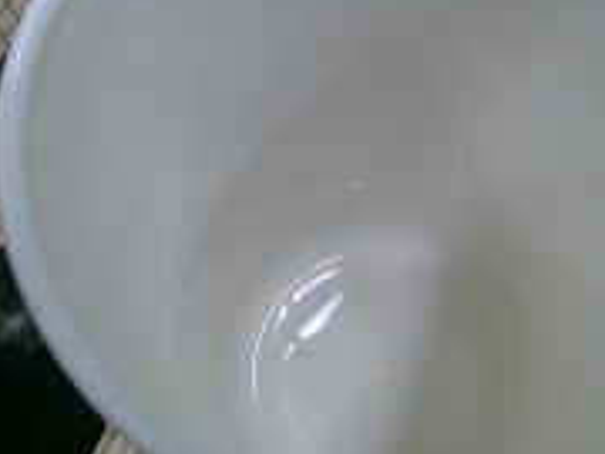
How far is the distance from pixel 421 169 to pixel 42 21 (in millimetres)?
66

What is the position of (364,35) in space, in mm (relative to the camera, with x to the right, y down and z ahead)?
(7, -22, 83)

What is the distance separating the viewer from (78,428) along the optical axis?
3.17 inches

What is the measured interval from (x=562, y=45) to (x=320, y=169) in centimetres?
4.0

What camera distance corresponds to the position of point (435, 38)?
8.3 centimetres

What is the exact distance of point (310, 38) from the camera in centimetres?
8.1

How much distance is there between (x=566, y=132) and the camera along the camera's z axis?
0.084 m

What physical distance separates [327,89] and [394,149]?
0.060 feet

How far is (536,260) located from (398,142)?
0.025 metres

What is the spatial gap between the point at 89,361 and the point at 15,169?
14 millimetres

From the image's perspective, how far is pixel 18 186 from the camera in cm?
4.9

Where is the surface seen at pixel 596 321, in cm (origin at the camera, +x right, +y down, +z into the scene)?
(3.5, 1.1, 8.6)

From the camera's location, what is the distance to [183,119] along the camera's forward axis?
76mm

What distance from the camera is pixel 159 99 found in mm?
71

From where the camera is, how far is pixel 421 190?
112 millimetres

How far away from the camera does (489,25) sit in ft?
0.259

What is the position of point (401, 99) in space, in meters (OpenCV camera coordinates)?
(0.013, -0.017, 0.093)
